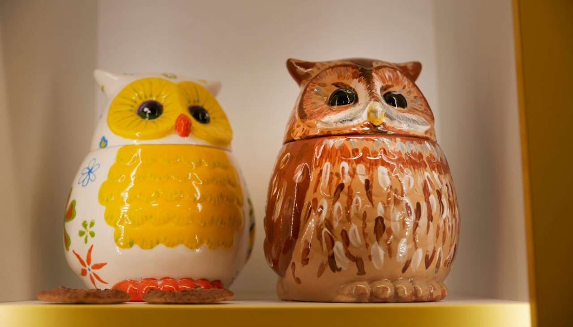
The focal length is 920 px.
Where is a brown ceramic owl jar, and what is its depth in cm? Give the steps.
Location: (360, 189)
Edge pixels: (355, 58), (365, 300)
Span in the image = sqrt((365 - 355)^2 + (300 - 58)^2) = 242 px
Real span ≈ 23.0 cm
Distance = focal length * real span / span in the image = 920 * 23.0 / 242 = 87.4 cm
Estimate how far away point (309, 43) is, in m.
1.161
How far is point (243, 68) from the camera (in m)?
1.165
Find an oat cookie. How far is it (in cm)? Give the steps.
Location: (83, 295)
Edge pixels: (38, 294), (128, 296)
Span in the image = sqrt((128 - 38)^2 + (296 - 294)^2) = 90 px
Real span ≈ 7.9 cm
Distance = focal length * real span / span in the image = 920 * 7.9 / 90 = 80.8 cm
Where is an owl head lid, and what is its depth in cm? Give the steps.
Location: (358, 99)
Edge pixels: (298, 97), (427, 103)
Span in the image = sqrt((427 - 298)^2 + (103 - 97)^2) = 129 px
Real span ≈ 12.7 cm
Distance = focal length * real span / span in the image = 920 * 12.7 / 129 = 90.6 cm
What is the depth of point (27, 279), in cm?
94.5
